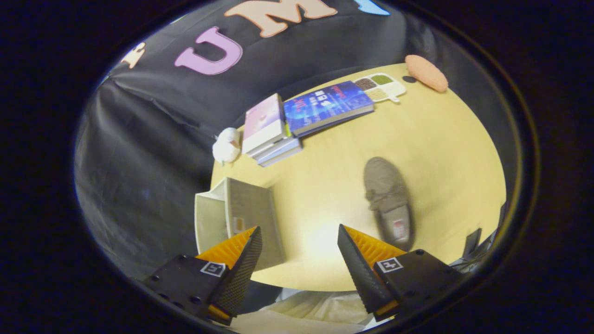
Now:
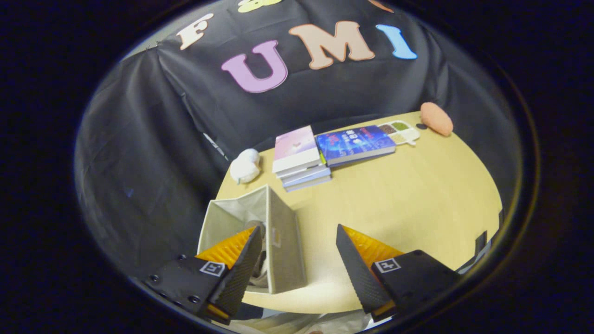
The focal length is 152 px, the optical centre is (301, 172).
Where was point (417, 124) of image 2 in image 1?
[404, 77]
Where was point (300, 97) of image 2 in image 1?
[264, 65]
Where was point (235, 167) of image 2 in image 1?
[216, 150]
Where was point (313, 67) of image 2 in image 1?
[265, 35]
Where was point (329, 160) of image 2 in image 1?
[294, 131]
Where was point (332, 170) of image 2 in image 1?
[302, 140]
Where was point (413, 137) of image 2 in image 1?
[397, 92]
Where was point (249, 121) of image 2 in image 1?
[222, 100]
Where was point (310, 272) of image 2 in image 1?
[287, 248]
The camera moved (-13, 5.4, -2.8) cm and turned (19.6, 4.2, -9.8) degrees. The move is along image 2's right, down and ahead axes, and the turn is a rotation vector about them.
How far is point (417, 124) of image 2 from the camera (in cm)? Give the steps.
In image 1: (404, 77)
Lens distortion: too large to triangulate
Depth ≈ 52.6 cm
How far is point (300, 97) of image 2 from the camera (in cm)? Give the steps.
In image 1: (264, 65)
Lens distortion: too large to triangulate
Depth ≈ 69.7 cm
